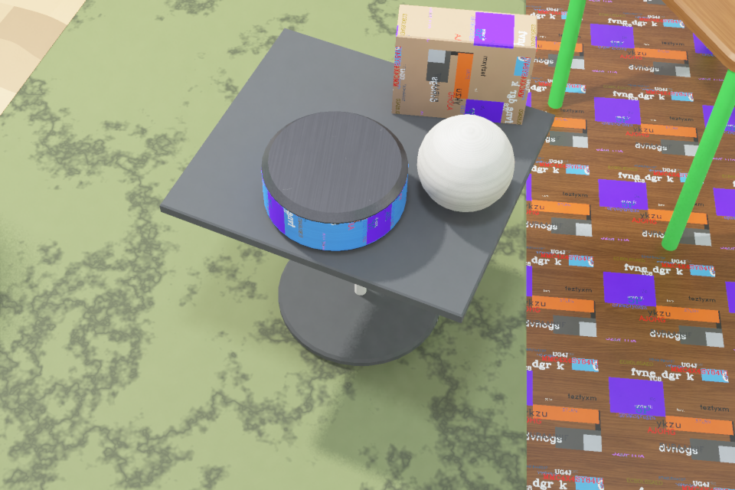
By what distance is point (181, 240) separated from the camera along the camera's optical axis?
850 millimetres

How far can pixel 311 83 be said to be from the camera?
738 mm

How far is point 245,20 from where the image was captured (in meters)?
0.996

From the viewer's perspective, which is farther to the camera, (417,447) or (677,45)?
(677,45)

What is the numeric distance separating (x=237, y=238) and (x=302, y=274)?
16.2cm

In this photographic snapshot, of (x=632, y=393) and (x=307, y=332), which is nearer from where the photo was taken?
(x=307, y=332)

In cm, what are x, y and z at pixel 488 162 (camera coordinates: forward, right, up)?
(63.5, 6.8, 4.6)

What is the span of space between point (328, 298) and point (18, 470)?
0.239 m

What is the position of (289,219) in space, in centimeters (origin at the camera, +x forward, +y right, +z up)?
(64.1, -4.4, 1.5)

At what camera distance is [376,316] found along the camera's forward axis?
803 mm

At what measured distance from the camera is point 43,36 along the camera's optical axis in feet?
3.205

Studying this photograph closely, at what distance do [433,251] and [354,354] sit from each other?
153mm

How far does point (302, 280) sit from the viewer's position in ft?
2.692

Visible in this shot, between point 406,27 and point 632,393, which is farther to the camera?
point 632,393

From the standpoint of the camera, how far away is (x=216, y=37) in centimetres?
98.1

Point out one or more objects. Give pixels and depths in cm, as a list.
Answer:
- box [463, 63]: 68.1 cm
- ball [465, 163]: 63.3 cm

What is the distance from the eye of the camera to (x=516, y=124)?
28.34 inches

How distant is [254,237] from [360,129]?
8.9 cm
